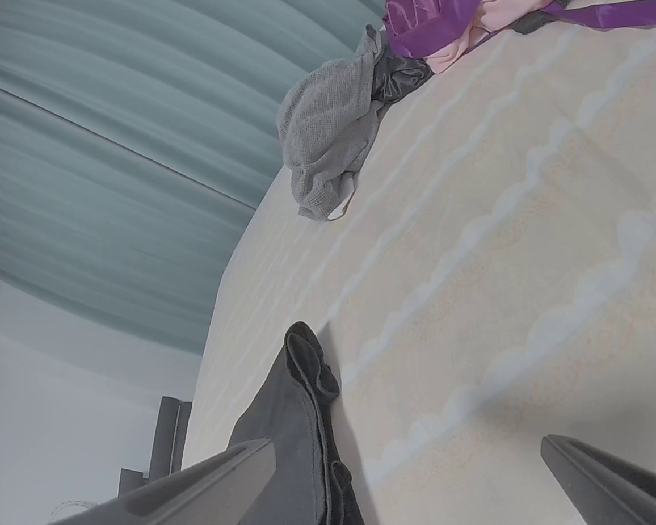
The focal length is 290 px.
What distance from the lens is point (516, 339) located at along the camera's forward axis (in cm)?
11.0

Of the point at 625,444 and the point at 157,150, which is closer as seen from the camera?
the point at 625,444

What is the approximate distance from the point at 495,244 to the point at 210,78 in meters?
1.577

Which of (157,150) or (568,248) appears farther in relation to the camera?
(157,150)

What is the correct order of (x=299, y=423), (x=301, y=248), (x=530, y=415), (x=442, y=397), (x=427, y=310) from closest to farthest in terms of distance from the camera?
(x=530, y=415) < (x=442, y=397) < (x=427, y=310) < (x=299, y=423) < (x=301, y=248)

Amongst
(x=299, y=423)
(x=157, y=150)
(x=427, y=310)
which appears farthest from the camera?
(x=157, y=150)

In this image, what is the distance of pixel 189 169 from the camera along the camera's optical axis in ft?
5.141

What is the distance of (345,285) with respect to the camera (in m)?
0.279

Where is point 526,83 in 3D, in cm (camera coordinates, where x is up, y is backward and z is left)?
(13.7, -16.7, -13.6)

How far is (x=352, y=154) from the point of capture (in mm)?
387

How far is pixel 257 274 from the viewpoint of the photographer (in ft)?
2.340

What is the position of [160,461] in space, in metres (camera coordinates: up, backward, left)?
(-1.401, -1.830, 1.341)

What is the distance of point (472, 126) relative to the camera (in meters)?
0.205

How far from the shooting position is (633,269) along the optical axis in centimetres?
7.3

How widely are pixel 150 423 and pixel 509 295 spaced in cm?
304.9

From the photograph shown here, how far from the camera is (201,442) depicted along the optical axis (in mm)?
686

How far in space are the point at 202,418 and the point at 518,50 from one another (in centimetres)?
98.3

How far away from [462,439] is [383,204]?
8.56 inches

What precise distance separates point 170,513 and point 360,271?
0.230 metres

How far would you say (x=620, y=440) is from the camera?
55mm

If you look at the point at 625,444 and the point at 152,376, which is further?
the point at 152,376

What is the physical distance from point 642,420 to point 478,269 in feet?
0.354

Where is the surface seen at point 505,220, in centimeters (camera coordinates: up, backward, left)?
(2.5, -14.2, -9.5)
